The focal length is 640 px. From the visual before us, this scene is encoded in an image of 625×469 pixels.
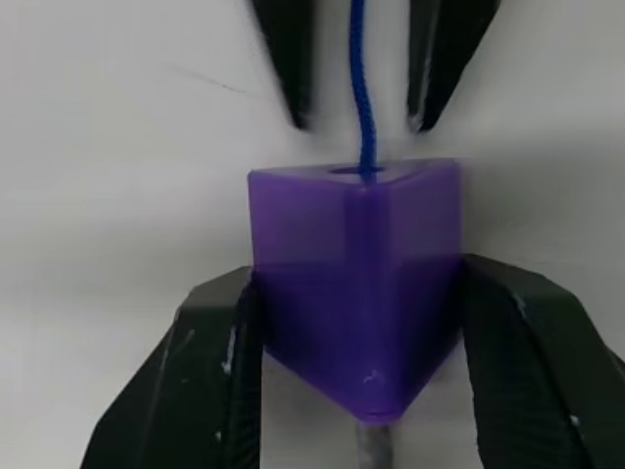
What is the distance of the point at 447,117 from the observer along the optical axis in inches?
4.02

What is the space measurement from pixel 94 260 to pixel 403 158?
0.175ft

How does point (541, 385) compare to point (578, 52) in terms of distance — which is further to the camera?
point (578, 52)

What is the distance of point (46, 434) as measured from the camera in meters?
0.105

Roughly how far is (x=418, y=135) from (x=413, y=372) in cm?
3.9

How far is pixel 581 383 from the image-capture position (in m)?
0.065

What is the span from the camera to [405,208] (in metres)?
0.080

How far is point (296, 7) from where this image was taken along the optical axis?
89mm

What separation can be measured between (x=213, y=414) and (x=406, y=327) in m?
0.029

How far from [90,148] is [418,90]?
0.178 ft

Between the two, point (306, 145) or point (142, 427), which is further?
point (306, 145)

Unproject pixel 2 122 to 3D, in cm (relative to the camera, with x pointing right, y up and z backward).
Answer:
(-5.2, 1.9, -10.6)

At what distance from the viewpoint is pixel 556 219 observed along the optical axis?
0.102 m

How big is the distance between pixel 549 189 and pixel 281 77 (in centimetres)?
4.6

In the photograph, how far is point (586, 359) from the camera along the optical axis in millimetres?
68

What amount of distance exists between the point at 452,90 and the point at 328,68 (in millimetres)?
20

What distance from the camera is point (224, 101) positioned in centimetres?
10.4

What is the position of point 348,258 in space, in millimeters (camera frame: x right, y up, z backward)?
(4, -3, -79)

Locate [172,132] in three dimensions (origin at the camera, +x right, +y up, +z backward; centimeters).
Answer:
(-2.3, 1.7, -10.5)

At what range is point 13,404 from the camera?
0.105 metres

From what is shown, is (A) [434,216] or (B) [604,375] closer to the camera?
(B) [604,375]
